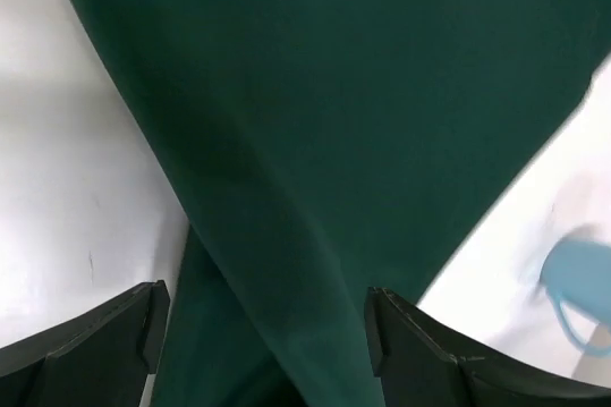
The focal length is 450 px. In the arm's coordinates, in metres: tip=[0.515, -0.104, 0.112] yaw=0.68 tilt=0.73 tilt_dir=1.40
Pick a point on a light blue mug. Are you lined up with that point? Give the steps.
Light blue mug: at (596, 278)
Where the gripper would land if lowered vertically: (199, 241)
Error right in the picture: about 0.409 m
Error up in the picture: about -0.135 m
Picture right, in the arm's axes = (cos(yaw), sin(yaw)) = (cos(0.68), sin(0.68)) = (0.778, 0.629)
Picture up, in the arm's axes = (-sin(yaw), cos(yaw)) = (-0.629, 0.778)
Move = error right * picture right + error up * picture up = 0.409 * (0.778, 0.629) + (-0.135) * (-0.629, 0.778) = (0.403, 0.152) m
Goal = tip + move = (0.515, -0.104) + (0.403, 0.152) = (0.918, 0.048) m
Distance to move = sqrt(0.403^2 + 0.152^2) = 0.431 m
Lined up (within 0.02 m)? 0.431 >= 0.02, so no
